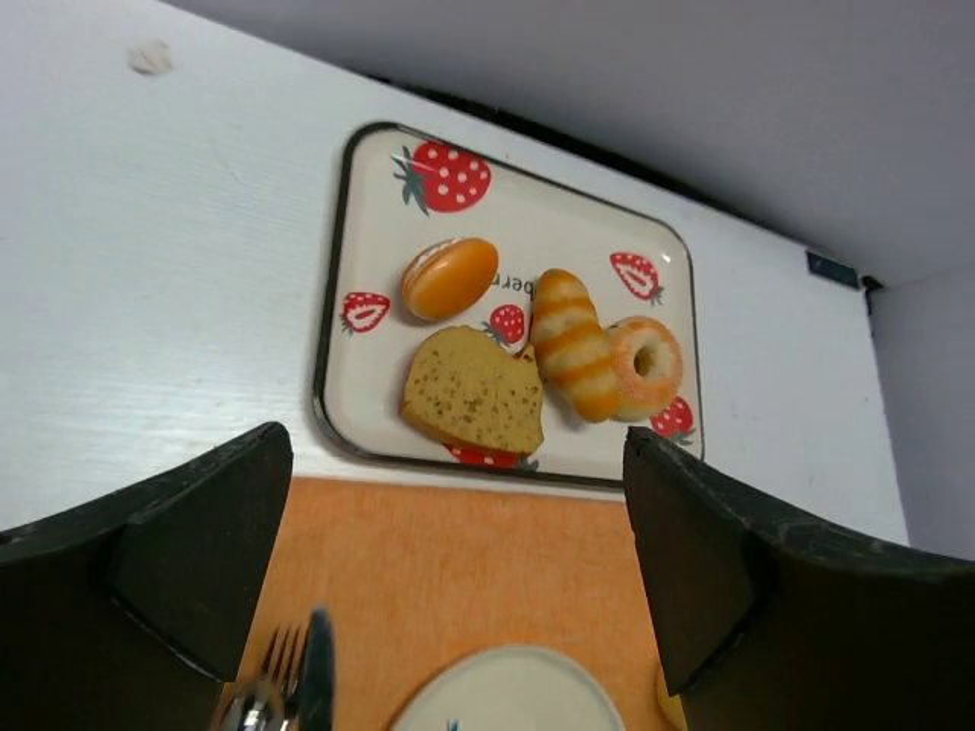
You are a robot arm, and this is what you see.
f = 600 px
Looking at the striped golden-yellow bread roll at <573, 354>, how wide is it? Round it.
0.06 m
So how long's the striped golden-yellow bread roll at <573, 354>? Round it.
0.13 m
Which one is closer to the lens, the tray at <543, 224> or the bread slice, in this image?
The bread slice
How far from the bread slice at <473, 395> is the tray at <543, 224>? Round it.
0.19 m
